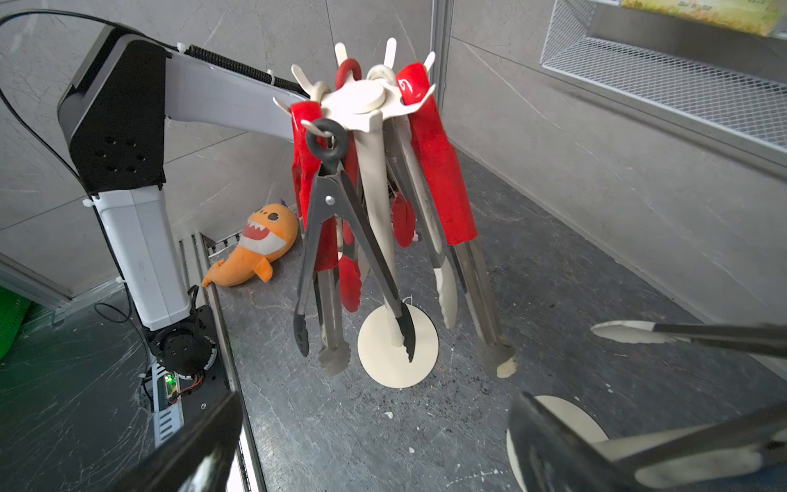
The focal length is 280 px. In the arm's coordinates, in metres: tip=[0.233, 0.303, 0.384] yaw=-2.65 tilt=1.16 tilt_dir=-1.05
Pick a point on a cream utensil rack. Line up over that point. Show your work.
Cream utensil rack: pixel (362, 101)
Going straight down, the gripper lands at: (396, 470)
Gap right in the picture ≈ -0.012 m
Gap up in the picture ≈ 0.146 m
Picture right, in the arm's axes = (cos(yaw), sin(yaw)) = (cos(-2.65), sin(-2.65)) = (-0.882, -0.472)
Picture up, in the arm's axes = (-sin(yaw), cos(yaw)) = (0.472, -0.882)
Move = gap right × picture right + gap up × picture up = -0.012 × (-0.882, -0.472) + 0.146 × (0.472, -0.882) = (0.079, -0.123) m
Target = tip + move = (0.233, 0.303) + (0.079, -0.123) = (0.312, 0.180) m
Distance to move = √(0.079² + (-0.123)²) = 0.146 m
Already lined up (within 0.02 m)? 0.146 ≥ 0.02, so no
